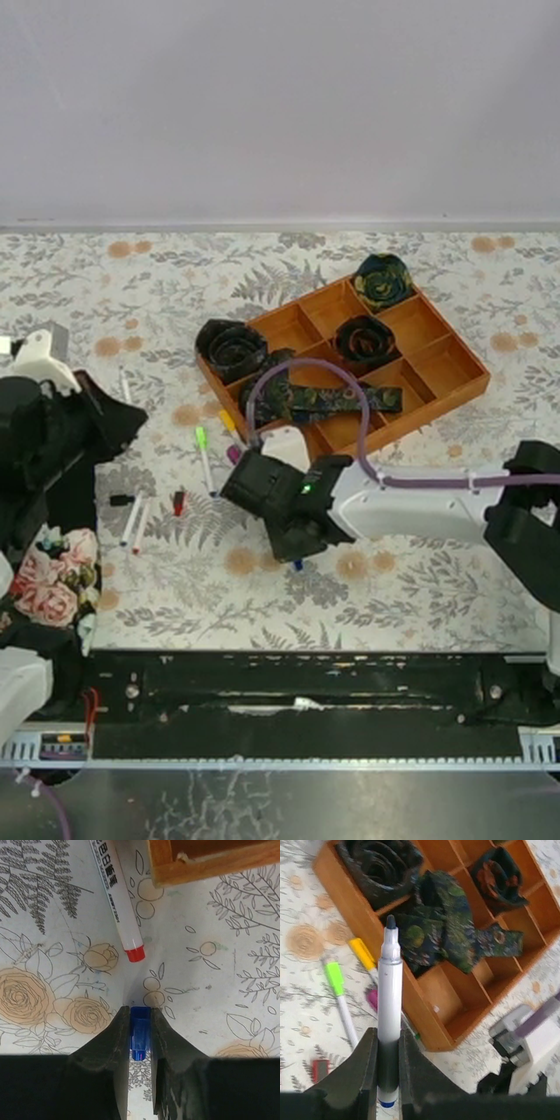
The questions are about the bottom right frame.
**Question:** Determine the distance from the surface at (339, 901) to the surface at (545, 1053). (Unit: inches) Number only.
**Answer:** 10.1

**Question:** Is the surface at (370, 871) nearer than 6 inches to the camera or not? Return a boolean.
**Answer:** false

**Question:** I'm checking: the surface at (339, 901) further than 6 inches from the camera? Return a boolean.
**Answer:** true

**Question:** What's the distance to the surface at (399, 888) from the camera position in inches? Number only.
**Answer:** 12.7

